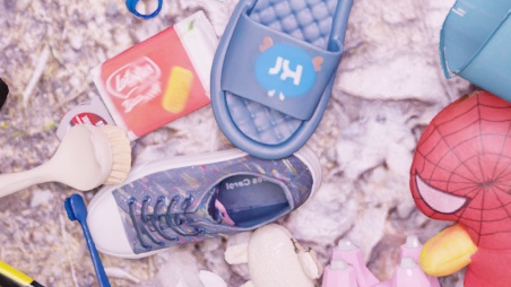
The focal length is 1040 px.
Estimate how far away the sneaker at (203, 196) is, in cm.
94.5
